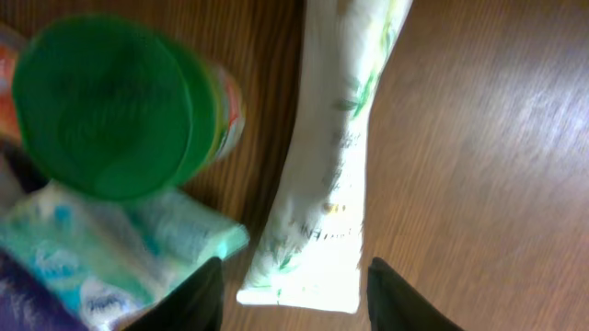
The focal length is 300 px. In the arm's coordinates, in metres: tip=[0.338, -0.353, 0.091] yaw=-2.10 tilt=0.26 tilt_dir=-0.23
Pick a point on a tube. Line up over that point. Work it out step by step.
Tube: pixel (304, 274)
Going straight down, the gripper lands at: (303, 200)
Gap right in the image ≈ 0.001 m
Gap up in the image ≈ -0.047 m
Image right, in the arm's axes = (cos(yaw), sin(yaw)) = (cos(-2.10), sin(-2.10)) = (-0.505, -0.863)
Image up, in the arm's axes = (-sin(yaw), cos(yaw)) = (0.863, -0.505)
Move = gap right × image right + gap up × image up = 0.001 × (-0.505, -0.863) + (-0.047) × (0.863, -0.505) = (-0.041, 0.023) m
Goal = tip + move = (0.338, -0.353) + (-0.041, 0.023) = (0.297, -0.330) m
Length of the move = √((-0.041)² + 0.023²) = 0.047 m
Lined up before the move (within 0.02 m)? 0.047 ≥ 0.02, so no
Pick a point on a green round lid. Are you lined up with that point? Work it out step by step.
Green round lid: pixel (101, 96)
Going straight down, the gripper lands at: (303, 200)
Gap right in the image ≈ -0.066 m
Gap up in the image ≈ 0.056 m
Image right, in the arm's axes = (cos(yaw), sin(yaw)) = (cos(-2.10), sin(-2.10)) = (-0.505, -0.863)
Image up, in the arm's axes = (-sin(yaw), cos(yaw)) = (0.863, -0.505)
Move = gap right × image right + gap up × image up = -0.066 × (-0.505, -0.863) + 0.056 × (0.863, -0.505) = (0.082, 0.029) m
Goal = tip + move = (0.338, -0.353) + (0.082, 0.029) = (0.420, -0.324) m
Length of the move = √(0.082² + 0.029²) = 0.087 m
Lined up (within 0.02 m)? 0.087 ≥ 0.02, so no
